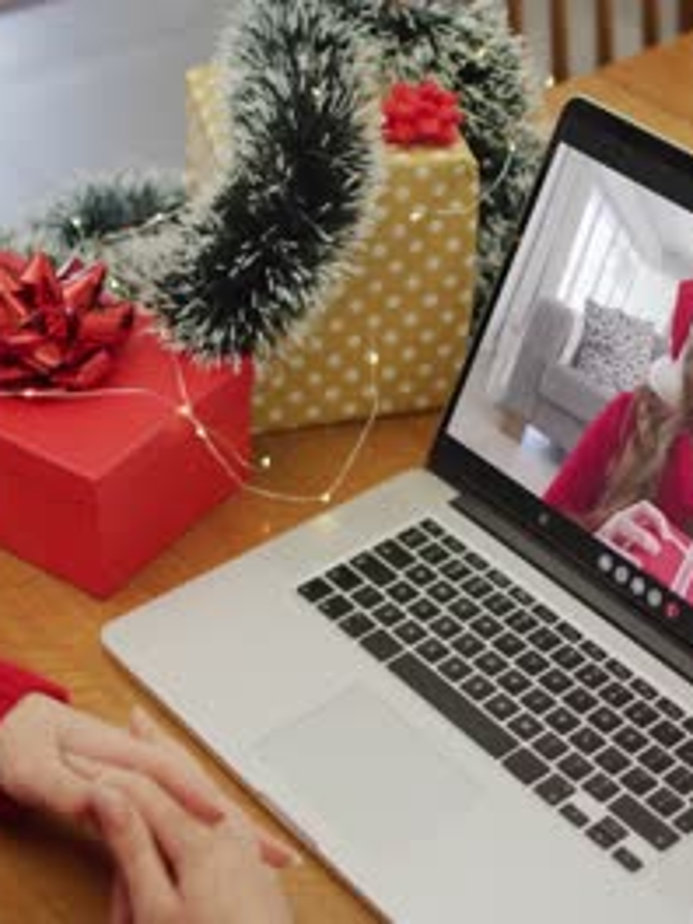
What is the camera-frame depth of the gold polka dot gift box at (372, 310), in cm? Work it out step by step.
Opposite edges: (193, 69), (443, 404)
Physical size across the line of sight: about 25.9 cm
Size in pixels = sqrt((443 - 193)^2 + (404 - 69)^2) = 418 px
Focal length: about 1790 px
Depth = focal length * physical size / size in pixels = 1790 * 25.9 / 418 = 110.9 cm
